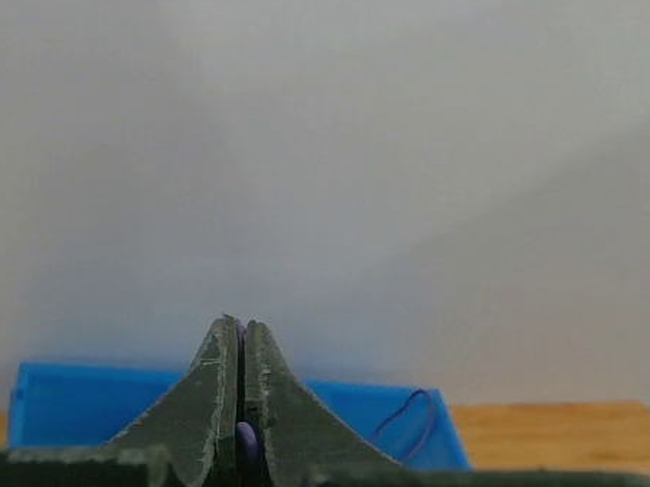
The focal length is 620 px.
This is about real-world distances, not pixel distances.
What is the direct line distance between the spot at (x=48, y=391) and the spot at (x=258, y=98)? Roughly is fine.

approximately 35 cm

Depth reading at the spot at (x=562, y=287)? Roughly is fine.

approximately 76 cm

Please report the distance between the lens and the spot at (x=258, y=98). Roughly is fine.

approximately 47 cm

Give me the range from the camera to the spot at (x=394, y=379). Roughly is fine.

approximately 80 cm

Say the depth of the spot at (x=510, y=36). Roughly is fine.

approximately 50 cm

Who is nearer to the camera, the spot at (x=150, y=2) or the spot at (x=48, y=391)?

the spot at (x=150, y=2)

